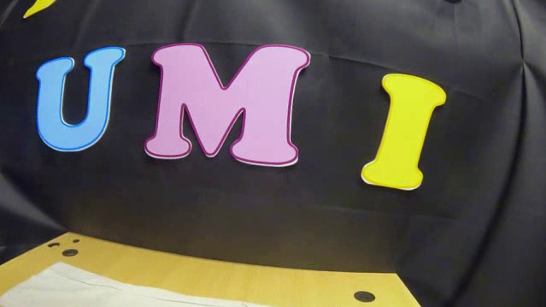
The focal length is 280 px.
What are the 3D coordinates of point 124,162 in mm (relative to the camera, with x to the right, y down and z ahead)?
(-387, 9, 642)

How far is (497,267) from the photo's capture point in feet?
1.523

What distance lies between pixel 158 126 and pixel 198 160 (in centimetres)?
13.7

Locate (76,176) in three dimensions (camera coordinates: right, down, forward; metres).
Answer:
(-0.571, 0.044, 0.647)

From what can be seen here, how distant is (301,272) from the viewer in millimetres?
655

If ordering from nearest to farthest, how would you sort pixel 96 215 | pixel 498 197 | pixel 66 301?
pixel 66 301
pixel 498 197
pixel 96 215

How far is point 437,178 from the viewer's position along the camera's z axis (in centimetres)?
59.4

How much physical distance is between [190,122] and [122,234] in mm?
431

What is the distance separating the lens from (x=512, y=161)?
0.556 meters

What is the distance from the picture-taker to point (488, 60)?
0.534 m

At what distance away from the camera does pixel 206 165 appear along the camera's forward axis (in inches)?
24.77

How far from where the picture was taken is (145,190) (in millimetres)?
654

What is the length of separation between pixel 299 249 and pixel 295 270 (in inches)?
3.06

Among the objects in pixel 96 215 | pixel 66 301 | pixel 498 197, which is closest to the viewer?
pixel 66 301

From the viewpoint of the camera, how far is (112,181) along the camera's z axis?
2.149ft

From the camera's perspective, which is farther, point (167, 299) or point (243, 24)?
point (243, 24)

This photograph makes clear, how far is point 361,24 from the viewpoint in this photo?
554 millimetres

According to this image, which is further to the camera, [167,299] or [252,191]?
[252,191]

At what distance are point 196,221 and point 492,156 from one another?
2.692 feet

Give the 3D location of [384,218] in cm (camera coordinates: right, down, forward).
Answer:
(27.6, 17.5, 62.2)

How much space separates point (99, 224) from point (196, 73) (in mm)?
570

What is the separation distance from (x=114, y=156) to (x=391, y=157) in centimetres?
69.3

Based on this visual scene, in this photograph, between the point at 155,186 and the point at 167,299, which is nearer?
the point at 167,299
